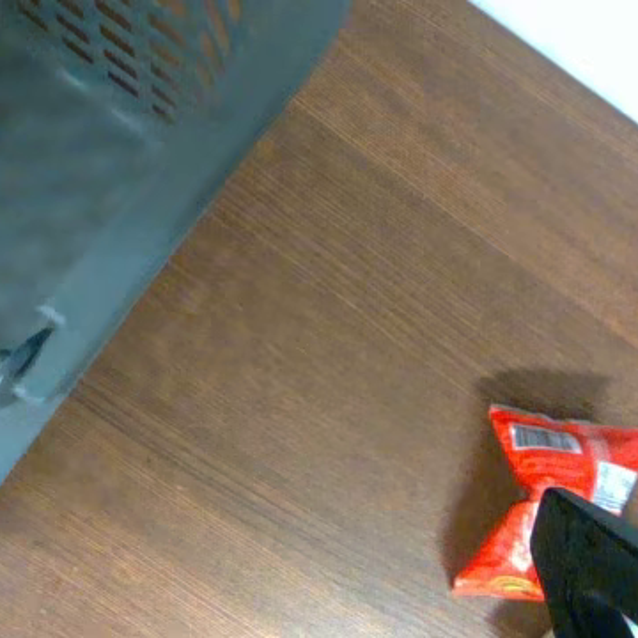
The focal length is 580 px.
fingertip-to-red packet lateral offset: right by 0.222 m
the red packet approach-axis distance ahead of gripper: 0.238 m
